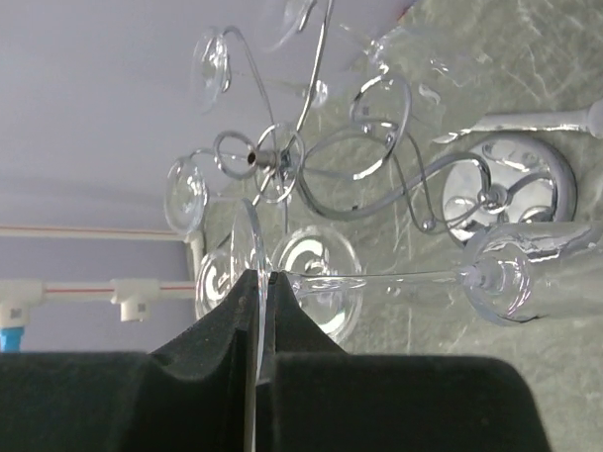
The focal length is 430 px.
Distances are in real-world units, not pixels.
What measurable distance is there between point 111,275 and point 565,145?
1.004 meters

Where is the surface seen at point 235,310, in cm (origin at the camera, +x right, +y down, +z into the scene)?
(-1.6, 2.0, 10.2)

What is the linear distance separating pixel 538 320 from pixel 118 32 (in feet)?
2.037

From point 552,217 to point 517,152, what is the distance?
0.078 meters

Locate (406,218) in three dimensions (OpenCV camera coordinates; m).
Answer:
(0.145, -0.011, 0.605)

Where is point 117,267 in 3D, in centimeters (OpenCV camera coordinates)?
(-47.9, 10.8, 109.2)

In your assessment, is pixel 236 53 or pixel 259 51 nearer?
pixel 236 53

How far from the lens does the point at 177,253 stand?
1.207 m

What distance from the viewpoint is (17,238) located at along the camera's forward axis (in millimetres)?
966

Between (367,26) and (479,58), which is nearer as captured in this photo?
(479,58)

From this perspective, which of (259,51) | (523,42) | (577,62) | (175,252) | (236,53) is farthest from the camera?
(175,252)

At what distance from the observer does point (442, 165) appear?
0.555 metres

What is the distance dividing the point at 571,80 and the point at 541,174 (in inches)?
4.04

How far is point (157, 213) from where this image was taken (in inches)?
43.56

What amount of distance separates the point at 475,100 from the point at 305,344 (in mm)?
523

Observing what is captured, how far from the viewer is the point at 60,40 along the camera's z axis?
1.807 ft

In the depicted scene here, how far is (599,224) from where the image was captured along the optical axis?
42.0 cm

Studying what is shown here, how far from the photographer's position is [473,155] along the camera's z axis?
1.682ft

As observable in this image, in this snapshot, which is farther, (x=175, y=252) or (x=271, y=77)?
(x=175, y=252)

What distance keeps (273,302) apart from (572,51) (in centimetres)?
49.1

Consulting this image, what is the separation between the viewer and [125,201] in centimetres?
100.9

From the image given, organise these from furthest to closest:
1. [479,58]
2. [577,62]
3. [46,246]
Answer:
[46,246]
[479,58]
[577,62]

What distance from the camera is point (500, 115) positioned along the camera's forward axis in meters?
0.505
